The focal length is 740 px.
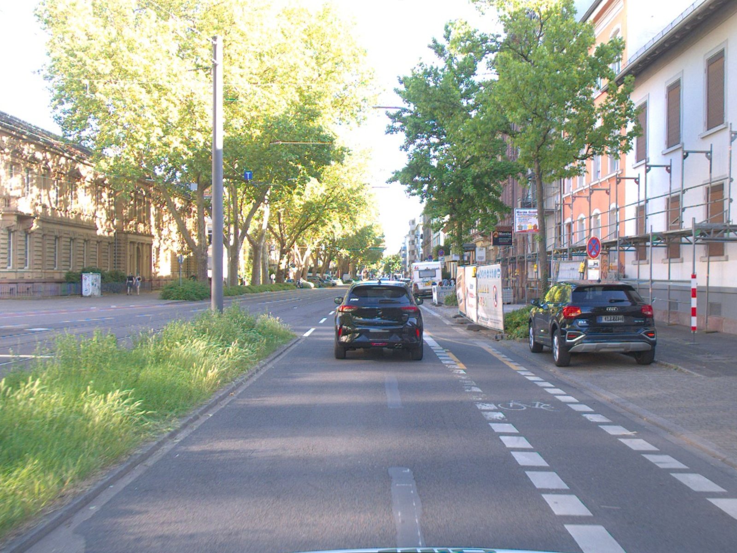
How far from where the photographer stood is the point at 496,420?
8.15 m

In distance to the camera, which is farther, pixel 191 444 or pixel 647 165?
pixel 647 165

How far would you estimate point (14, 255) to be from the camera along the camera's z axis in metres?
49.3

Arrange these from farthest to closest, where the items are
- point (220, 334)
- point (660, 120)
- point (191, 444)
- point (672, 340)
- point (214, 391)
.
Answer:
point (660, 120) > point (672, 340) > point (220, 334) > point (214, 391) > point (191, 444)

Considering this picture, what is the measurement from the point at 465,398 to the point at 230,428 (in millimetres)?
3395

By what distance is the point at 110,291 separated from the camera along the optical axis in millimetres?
56695

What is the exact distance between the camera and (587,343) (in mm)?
12947

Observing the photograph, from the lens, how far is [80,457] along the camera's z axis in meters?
5.59

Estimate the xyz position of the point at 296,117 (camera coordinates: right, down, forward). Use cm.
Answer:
(-494, -1048, 5158)

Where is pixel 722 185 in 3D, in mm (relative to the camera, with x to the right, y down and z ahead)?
(9118, -2250, 18815)

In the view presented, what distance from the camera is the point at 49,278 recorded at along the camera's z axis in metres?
54.5

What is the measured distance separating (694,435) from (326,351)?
29.3 ft

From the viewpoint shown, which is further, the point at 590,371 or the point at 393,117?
the point at 393,117

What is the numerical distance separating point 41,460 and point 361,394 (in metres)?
5.27

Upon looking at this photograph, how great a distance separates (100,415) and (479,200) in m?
33.1

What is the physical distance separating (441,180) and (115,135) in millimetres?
19666

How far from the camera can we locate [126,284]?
5994cm

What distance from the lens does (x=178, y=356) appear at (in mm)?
10322

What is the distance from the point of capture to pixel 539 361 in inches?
579

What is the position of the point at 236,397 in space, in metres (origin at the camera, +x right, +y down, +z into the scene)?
(-1.70, 1.47, 9.64)

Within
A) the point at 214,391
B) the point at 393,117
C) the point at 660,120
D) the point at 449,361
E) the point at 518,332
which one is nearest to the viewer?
the point at 214,391

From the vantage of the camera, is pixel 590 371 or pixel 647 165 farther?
pixel 647 165

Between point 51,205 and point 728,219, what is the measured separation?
1916 inches
